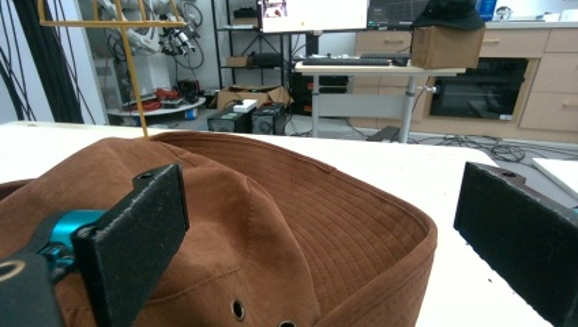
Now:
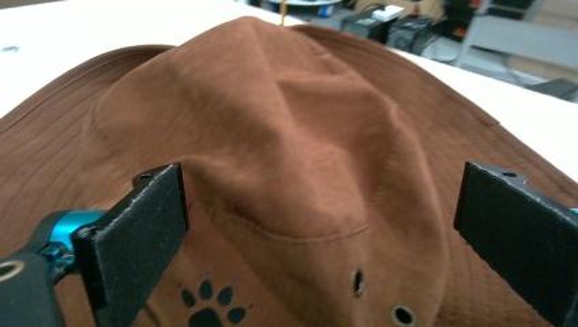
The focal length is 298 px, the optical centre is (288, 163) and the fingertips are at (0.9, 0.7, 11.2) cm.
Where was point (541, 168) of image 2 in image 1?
[368, 191]
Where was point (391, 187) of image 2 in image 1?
[258, 237]
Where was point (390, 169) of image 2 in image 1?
[253, 224]
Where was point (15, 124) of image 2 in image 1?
out of view
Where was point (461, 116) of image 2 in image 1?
[309, 171]
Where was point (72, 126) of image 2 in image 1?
out of view
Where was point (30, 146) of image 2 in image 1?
out of view
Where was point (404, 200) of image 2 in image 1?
[269, 243]
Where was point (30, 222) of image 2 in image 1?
out of view
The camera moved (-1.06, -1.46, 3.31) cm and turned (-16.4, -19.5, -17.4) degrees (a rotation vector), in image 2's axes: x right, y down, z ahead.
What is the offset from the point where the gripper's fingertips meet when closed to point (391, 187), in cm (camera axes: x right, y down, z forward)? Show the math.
Same point in image 1: (258, 237)
Lens distortion: small
With the camera's turn undone = (258, 237) rotated by (16.4, 19.5, 17.4) degrees = (352, 155)
Shift in x = 352 - 391 = -39 px
Pixels from centre = 352 - 288 = 64 px
Depth = (focal length · move right - pixels from centre · move ahead) / shift = (298 · (-1.06) - 64 · 3.31) / (-39) = (-315.88 - 211.84) / (-39) = -527.72 / (-39) = 13.5 cm
Right of the camera = (x - centre x) · depth / focal length = (391 - 288) · 13.5 / 298 = 4.7 cm
Down from the camera = (y - centre y) · depth / focal length = (187 - 163) · 13.5 / 298 = 1.1 cm
From the fingertips = (right, down, depth) - fingertips = (4.7, 1.1, 13.5) - (0.9, 0.7, 11.2) = (3.8, 0.4, 2.3) cm
Between the fingers? no
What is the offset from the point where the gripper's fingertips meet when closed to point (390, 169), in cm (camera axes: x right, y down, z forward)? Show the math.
Same point in image 1: (253, 224)
Lens distortion: small
With the camera's turn undone = (253, 224) rotated by (16.4, 19.5, 17.4) degrees = (351, 141)
Shift in x = 351 - 390 = -39 px
Pixels from centre = 351 - 288 = 63 px
Depth = (focal length · move right - pixels from centre · move ahead) / shift = (298 · (-1.06) - 63 · 3.31) / (-39) = (-315.88 - 208.53) / (-39) = -524.41 / (-39) = 13.4 cm
Right of the camera = (x - centre x) · depth / focal length = (390 - 288) · 13.4 / 298 = 4.6 cm
Down from the camera = (y - centre y) · depth / focal length = (169 - 163) · 13.4 / 298 = 0.3 cm
From the fingertips = (right, down, depth) - fingertips = (4.6, 0.3, 13.4) - (0.9, 0.7, 11.2) = (3.7, -0.4, 2.2) cm
Between the fingers? no
